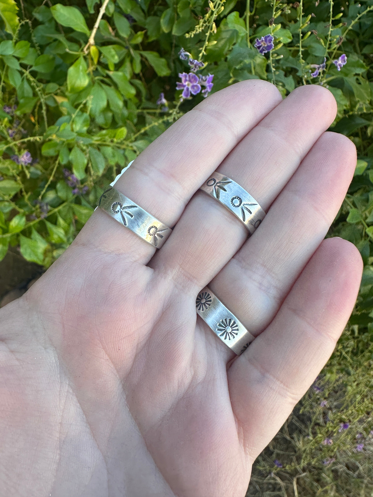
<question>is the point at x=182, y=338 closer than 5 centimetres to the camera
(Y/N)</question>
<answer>N</answer>
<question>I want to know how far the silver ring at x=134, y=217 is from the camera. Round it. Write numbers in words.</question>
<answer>thirteen centimetres</answer>
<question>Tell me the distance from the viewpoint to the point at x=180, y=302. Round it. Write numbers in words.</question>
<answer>thirteen centimetres</answer>
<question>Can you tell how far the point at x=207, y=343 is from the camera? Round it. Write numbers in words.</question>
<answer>thirteen centimetres</answer>
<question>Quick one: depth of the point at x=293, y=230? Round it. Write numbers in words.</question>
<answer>thirteen centimetres</answer>
